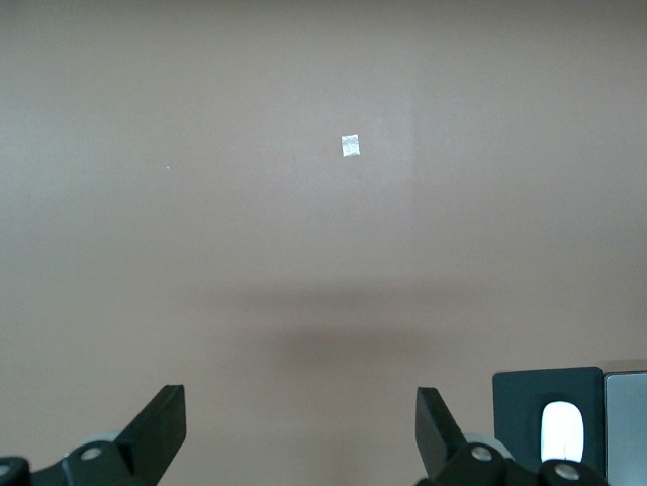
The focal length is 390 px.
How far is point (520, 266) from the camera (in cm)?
57.4
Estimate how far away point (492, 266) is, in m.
0.576
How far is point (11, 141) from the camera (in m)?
0.603
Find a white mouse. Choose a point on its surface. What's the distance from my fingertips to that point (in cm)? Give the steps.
Where the fingertips would meet: pixel (302, 395), depth ~ 16.4 cm
White mouse: pixel (562, 424), depth ~ 57.5 cm
Ahead = object depth - fingertip depth = 57.5 - 16.4 = 41.1 cm
Right of the fingertips ~ 36.0 cm
Down from the fingertips ~ 20.0 cm
Straight-line distance = sqrt(ahead**2 + right**2 + down**2) = sqrt(41.1**2 + 36.0**2 + 20.0**2) = 58.2 cm
